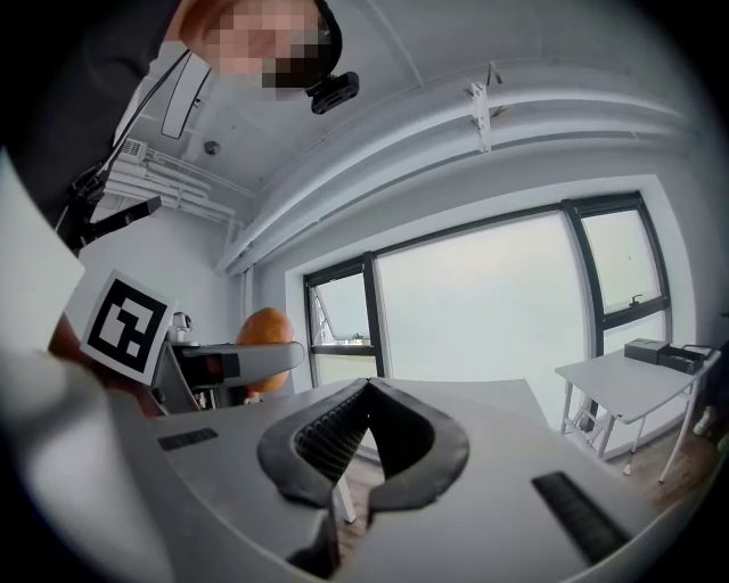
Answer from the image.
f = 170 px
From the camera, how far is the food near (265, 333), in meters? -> around 0.153 m
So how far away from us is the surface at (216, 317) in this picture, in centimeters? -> around 184.3 cm
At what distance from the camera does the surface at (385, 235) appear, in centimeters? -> around 123.9 cm
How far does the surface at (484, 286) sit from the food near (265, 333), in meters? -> around 1.358 m
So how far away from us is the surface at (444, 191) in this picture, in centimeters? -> around 96.5 cm
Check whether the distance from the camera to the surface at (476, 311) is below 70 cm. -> no
